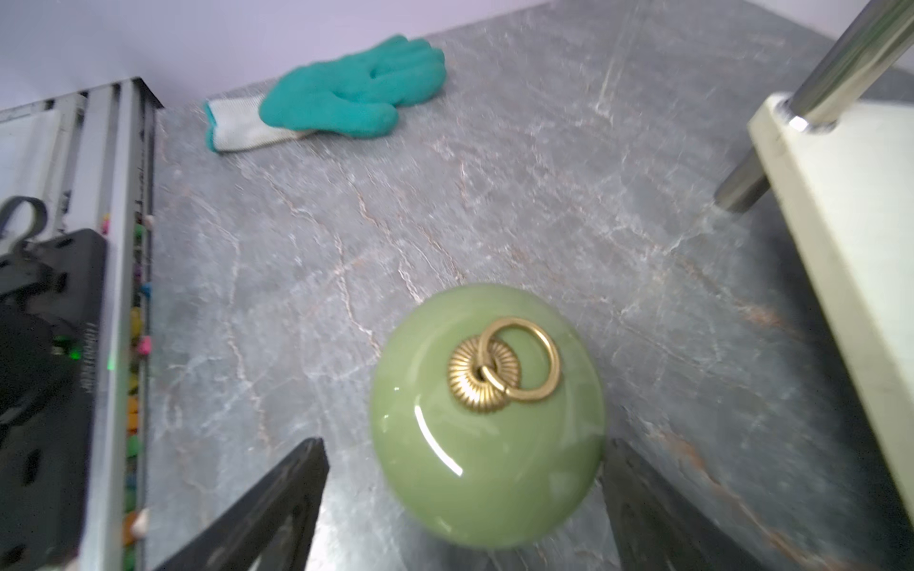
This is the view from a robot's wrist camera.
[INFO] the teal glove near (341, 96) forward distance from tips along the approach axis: 26.8 cm.
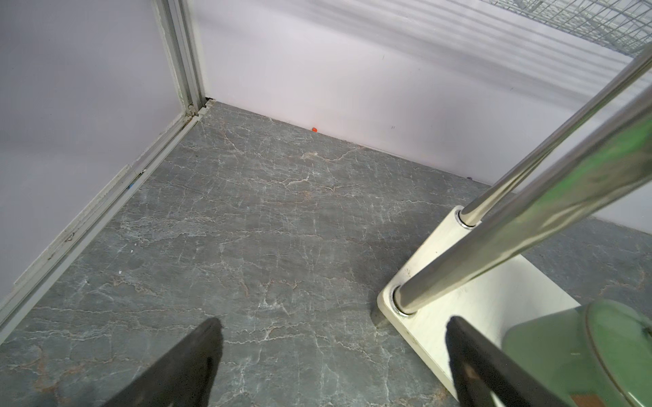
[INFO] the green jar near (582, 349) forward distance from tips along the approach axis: 3.8 cm.
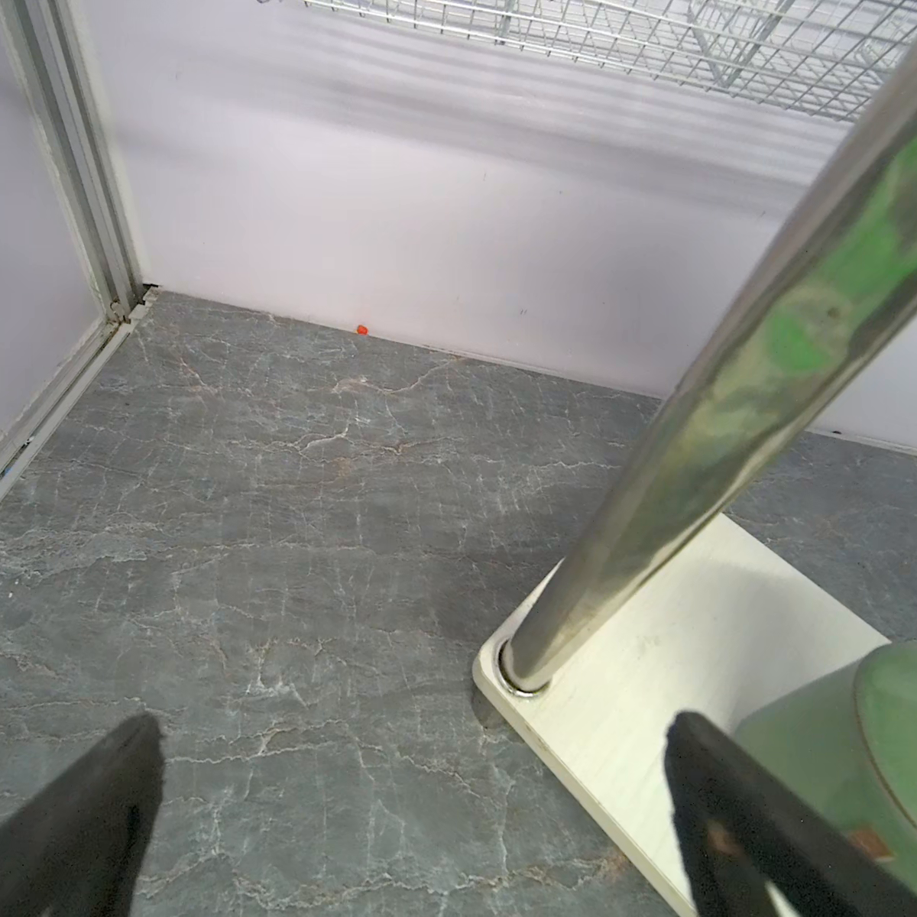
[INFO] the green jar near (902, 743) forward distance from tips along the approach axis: 5.2 cm.
